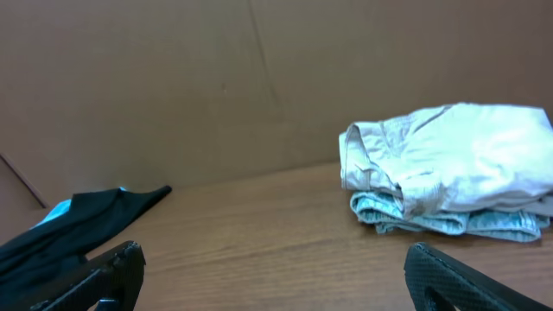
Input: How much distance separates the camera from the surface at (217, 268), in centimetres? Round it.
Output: 41 centimetres
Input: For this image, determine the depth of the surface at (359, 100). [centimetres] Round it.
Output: 57 centimetres
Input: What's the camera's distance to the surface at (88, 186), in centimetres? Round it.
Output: 81 centimetres
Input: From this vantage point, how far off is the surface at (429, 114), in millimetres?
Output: 467 millimetres
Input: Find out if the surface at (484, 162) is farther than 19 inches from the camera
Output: No
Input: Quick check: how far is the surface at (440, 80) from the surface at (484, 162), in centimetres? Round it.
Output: 24 centimetres
